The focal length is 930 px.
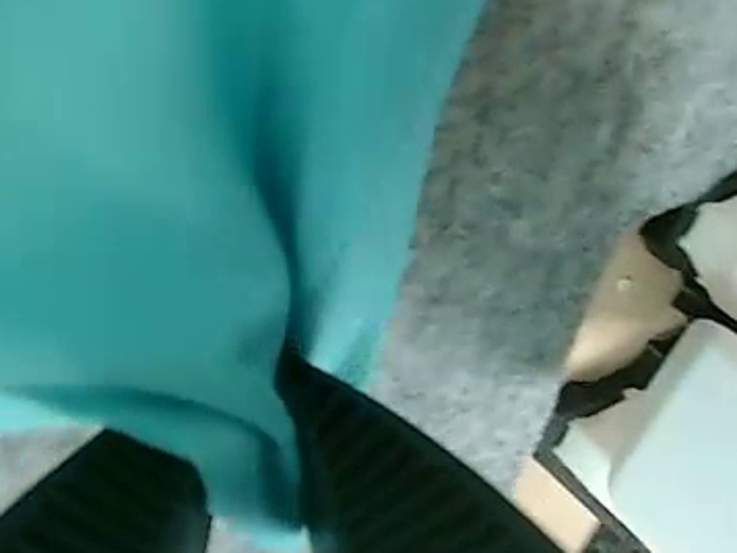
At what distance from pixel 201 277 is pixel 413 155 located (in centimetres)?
3.8

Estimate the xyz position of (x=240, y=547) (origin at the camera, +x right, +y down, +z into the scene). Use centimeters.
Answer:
(-2.5, 5.2, 18.3)

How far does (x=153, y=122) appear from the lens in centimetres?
11.4

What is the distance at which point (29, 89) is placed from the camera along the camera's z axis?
10.5cm

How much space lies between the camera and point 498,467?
8.12 inches

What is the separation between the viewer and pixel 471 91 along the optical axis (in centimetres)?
14.9

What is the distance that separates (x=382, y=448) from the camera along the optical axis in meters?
0.110

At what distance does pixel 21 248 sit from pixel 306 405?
0.041 meters

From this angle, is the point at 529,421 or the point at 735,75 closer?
the point at 735,75

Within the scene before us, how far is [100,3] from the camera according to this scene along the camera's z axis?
0.103 m

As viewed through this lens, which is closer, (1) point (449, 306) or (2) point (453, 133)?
(2) point (453, 133)

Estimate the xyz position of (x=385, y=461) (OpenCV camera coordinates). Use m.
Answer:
(0.002, 0.021, 0.108)

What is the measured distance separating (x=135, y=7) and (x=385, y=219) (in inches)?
2.02

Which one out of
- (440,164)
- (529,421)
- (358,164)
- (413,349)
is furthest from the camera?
(529,421)

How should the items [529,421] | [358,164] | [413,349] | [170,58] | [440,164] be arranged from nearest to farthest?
[170,58]
[358,164]
[440,164]
[413,349]
[529,421]

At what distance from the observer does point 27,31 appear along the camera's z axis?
0.102 metres

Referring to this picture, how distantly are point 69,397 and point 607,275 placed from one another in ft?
0.388

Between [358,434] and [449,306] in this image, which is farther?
[449,306]

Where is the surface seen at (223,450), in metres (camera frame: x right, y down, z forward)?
(-0.018, 0.022, 0.116)

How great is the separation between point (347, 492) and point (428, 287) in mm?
70

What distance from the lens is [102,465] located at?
0.348 feet

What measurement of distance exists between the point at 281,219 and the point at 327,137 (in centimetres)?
1.3

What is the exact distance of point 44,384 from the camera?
12.2 cm
